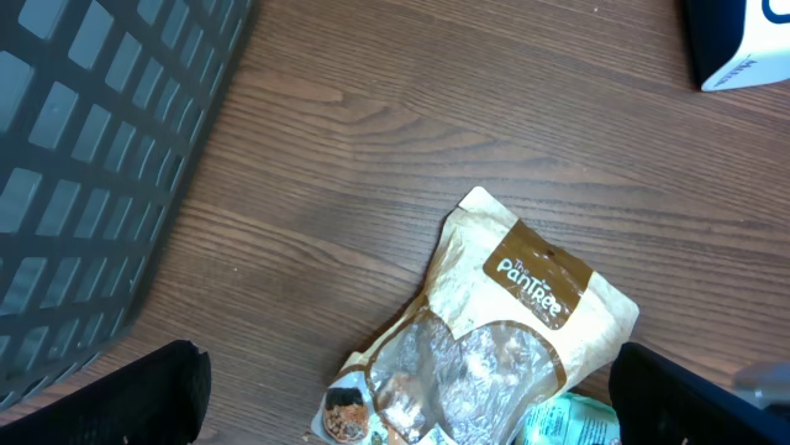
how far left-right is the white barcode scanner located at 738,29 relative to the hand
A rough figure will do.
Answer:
10 inches right, more or less.
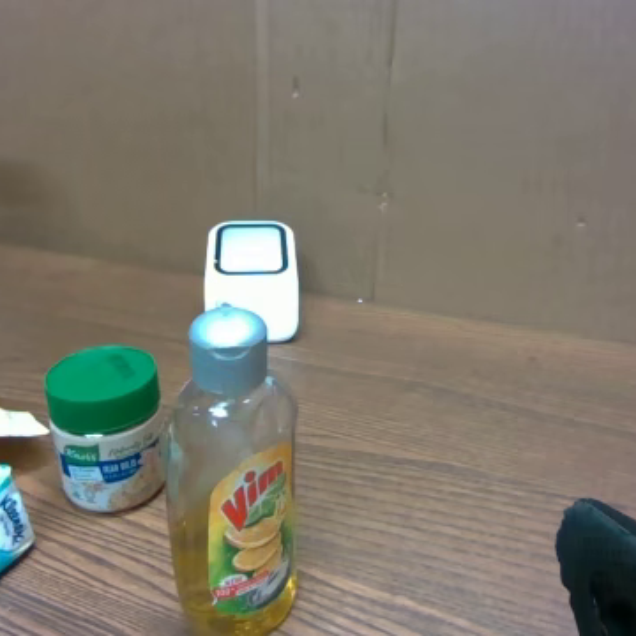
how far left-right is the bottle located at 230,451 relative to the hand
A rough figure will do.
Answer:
1 inch left, more or less.
